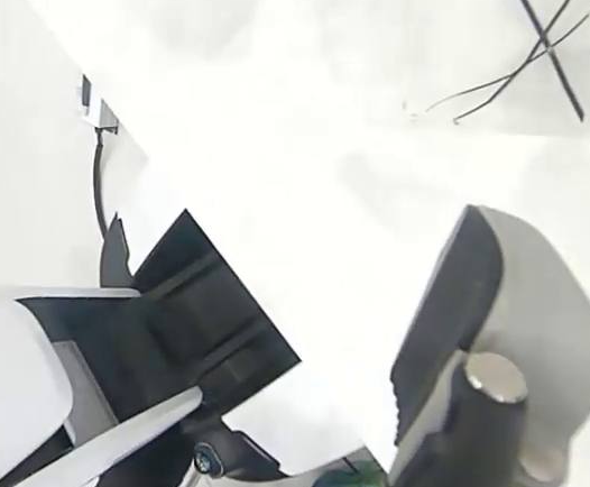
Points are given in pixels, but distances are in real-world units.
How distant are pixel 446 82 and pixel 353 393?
211mm

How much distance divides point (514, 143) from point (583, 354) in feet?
0.686

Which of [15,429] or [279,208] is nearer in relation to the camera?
[279,208]

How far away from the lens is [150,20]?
0.378 meters

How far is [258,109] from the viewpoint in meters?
0.349

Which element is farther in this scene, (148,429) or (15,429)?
(148,429)

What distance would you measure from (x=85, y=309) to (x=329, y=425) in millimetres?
410

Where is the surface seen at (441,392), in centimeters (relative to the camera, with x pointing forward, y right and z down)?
(8.4, 2.1, 2.2)

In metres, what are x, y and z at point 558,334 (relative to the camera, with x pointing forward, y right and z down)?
(0.090, 0.039, 0.014)

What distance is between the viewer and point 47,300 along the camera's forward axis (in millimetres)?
595

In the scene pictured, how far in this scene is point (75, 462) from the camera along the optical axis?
48.1cm

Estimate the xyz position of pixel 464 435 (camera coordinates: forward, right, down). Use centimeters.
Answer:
(7.7, 2.2, 2.6)

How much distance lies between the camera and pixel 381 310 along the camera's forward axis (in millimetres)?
340

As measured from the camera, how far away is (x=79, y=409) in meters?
0.690

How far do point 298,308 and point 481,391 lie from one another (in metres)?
0.295

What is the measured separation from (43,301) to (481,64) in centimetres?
54.6

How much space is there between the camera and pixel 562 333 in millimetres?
91

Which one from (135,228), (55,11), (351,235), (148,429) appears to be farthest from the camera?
(135,228)

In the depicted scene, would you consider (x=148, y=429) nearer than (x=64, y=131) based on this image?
Yes

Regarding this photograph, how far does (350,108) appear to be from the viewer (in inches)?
12.42

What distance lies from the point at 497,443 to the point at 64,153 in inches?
66.68

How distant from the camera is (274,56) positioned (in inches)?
13.08

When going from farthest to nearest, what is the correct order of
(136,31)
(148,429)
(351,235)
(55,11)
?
(148,429) > (55,11) > (136,31) > (351,235)
